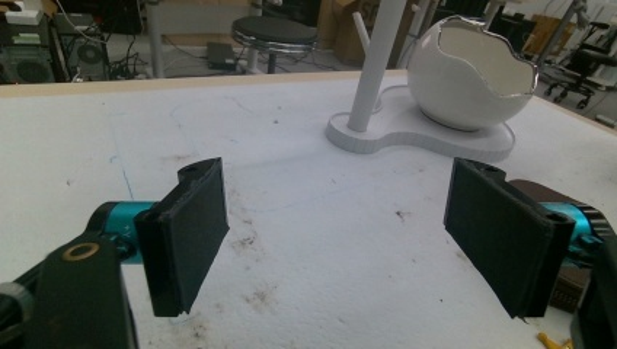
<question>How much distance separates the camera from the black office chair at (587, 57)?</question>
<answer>Roughly 294.4 cm from the viewpoint.</answer>
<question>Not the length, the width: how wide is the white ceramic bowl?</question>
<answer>roughly 12.5 cm</answer>
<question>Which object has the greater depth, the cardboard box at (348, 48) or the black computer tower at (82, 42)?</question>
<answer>The cardboard box is further.</answer>
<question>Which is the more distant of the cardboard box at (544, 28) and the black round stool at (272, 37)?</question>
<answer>The cardboard box, by depth.</answer>
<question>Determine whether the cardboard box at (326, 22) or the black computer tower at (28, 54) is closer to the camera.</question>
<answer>The black computer tower, it seems.</answer>
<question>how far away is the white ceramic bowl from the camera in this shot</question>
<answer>The depth is 30.2 cm.</answer>
